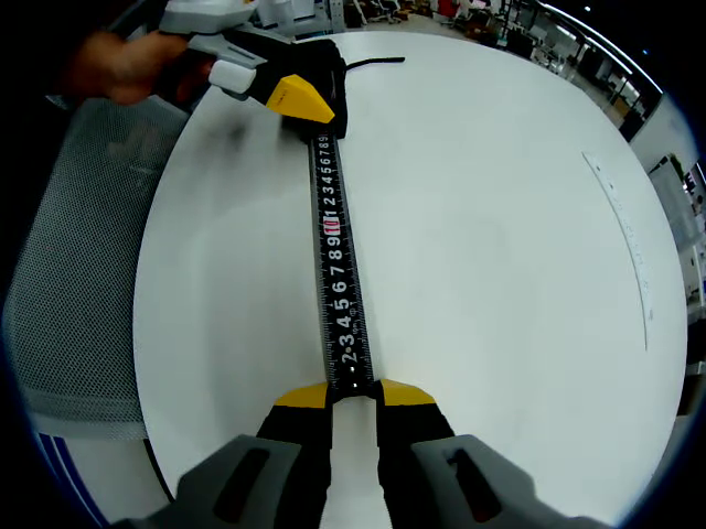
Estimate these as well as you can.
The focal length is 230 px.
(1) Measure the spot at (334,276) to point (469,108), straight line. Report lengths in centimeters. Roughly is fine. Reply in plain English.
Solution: The vector from the spot at (334,276) to point (469,108) has a length of 25 cm.
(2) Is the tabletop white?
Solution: Yes, the tabletop is white.
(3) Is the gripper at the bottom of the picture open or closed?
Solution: Slightly open
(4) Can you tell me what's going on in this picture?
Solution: A black tape measure with white numbers is stretched across a white table between two grippers with yellow parts, one of them held by a hand, with a mesh chair to the left and a cluttered room behind.
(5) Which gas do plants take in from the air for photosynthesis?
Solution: Carbon dioxide
